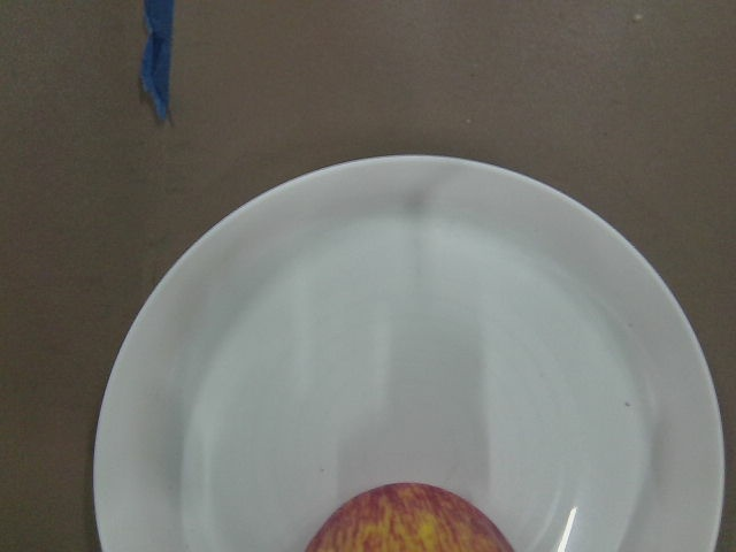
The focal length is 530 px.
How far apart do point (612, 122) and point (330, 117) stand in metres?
0.096

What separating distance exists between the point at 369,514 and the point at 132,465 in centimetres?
7.2

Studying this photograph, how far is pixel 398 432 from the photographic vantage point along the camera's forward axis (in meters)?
0.171

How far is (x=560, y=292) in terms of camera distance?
0.173 meters

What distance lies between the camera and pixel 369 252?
0.171 m

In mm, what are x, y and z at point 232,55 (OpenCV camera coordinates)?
(-45, -74, 177)

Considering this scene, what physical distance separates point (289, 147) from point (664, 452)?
0.155 m

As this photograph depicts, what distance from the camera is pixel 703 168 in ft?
0.600

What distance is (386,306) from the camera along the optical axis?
6.78 inches

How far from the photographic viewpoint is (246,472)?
168mm

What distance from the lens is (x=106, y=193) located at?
17.4 cm

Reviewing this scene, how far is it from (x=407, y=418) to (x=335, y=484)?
31mm

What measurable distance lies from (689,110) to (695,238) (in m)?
0.044

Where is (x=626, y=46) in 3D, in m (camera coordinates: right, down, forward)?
(0.088, -0.080, 0.183)

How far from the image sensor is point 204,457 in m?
0.166

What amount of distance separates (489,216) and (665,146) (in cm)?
6.9

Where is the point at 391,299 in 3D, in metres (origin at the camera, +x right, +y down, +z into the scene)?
(0.007, 0.007, 0.172)

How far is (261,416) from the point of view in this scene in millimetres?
169
